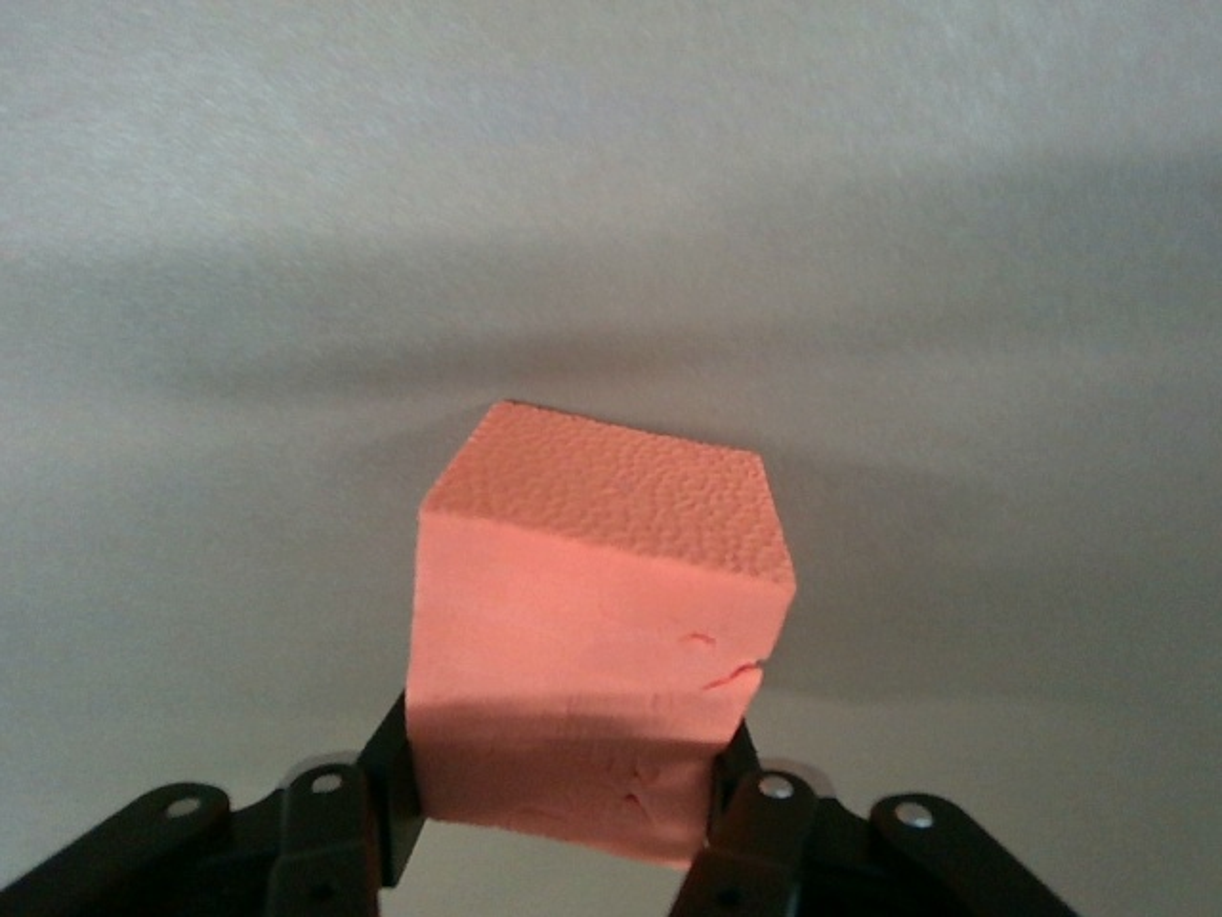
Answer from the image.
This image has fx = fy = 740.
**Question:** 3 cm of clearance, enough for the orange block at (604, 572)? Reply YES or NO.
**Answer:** NO.

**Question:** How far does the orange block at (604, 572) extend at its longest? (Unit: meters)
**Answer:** That's around 0.080 m.

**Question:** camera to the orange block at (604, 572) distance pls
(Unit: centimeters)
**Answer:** Somewhere near 11.3 cm.

